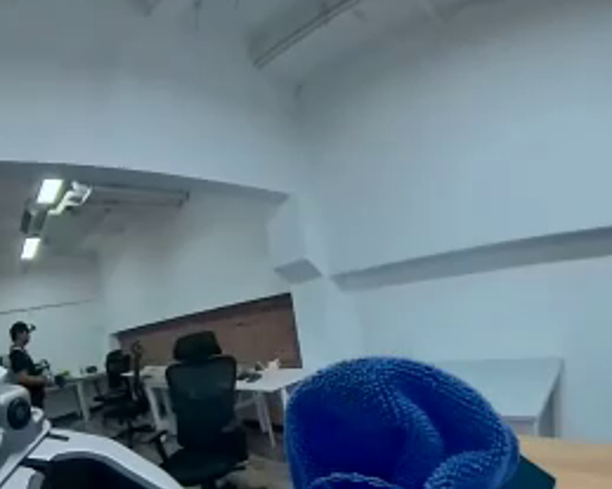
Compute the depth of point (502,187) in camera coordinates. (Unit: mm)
Roughly 2013 mm
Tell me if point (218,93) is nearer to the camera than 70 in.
No
